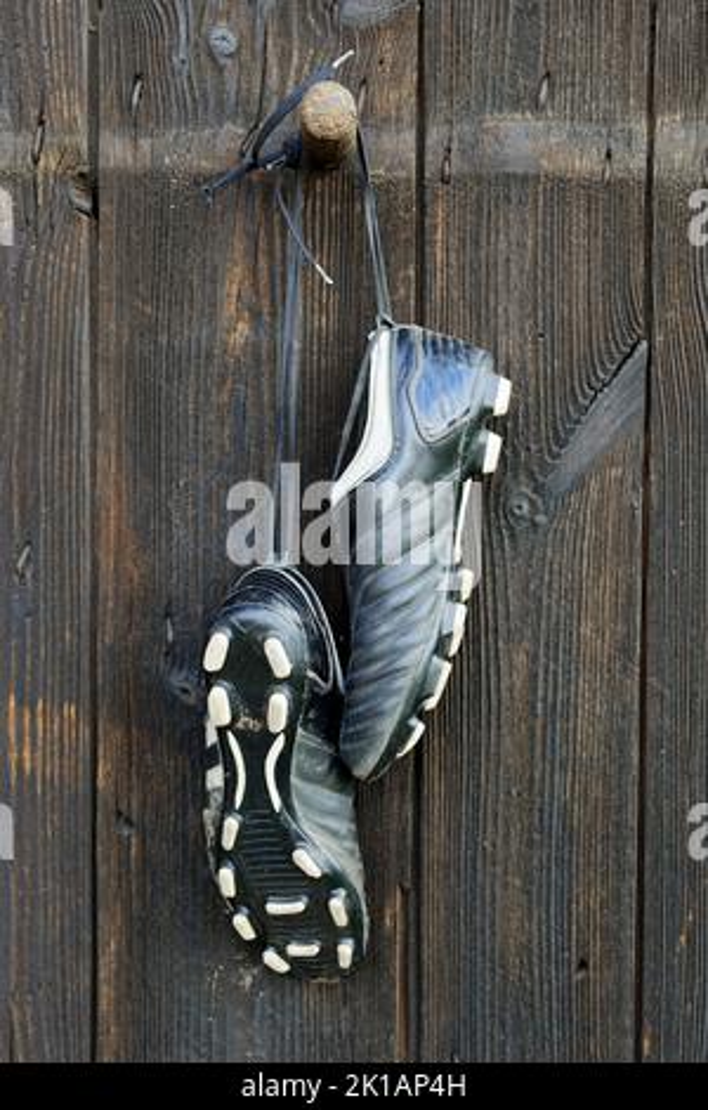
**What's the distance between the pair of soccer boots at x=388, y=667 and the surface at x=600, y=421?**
about 23 cm

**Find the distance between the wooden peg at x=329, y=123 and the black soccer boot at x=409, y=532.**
about 25 cm

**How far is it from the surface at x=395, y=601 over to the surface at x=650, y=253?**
about 30 cm

